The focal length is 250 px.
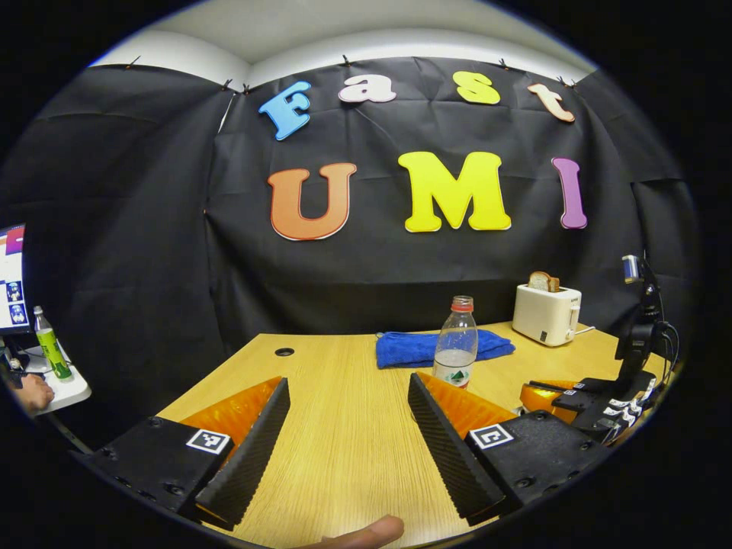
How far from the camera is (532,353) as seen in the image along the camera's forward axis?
1.522 ft

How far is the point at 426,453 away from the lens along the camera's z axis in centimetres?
22.0

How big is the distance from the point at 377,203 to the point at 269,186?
0.37 meters

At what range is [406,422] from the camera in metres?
0.29

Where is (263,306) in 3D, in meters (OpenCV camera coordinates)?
(-0.341, 0.122, 0.756)

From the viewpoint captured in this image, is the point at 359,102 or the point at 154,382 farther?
the point at 359,102

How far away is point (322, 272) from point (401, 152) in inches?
19.39

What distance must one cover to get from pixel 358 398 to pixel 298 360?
224mm

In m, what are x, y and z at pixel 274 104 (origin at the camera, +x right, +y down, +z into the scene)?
(-0.364, -0.814, 0.726)

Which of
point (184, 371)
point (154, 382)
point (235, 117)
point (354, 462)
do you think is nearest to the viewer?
point (354, 462)

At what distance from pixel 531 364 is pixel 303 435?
0.48 meters

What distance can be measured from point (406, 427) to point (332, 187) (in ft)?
2.36

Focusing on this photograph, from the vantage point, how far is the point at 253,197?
722mm

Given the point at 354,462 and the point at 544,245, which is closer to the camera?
the point at 354,462

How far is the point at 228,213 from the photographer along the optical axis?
709mm

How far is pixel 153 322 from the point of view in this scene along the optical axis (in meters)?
0.50

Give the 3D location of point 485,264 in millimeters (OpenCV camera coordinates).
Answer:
(358, -36, 669)

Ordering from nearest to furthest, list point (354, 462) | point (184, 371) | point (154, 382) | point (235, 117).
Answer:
1. point (354, 462)
2. point (154, 382)
3. point (184, 371)
4. point (235, 117)

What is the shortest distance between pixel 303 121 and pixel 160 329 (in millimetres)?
939

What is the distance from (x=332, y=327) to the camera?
733mm

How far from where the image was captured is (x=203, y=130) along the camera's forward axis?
627mm

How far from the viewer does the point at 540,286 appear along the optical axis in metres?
0.55
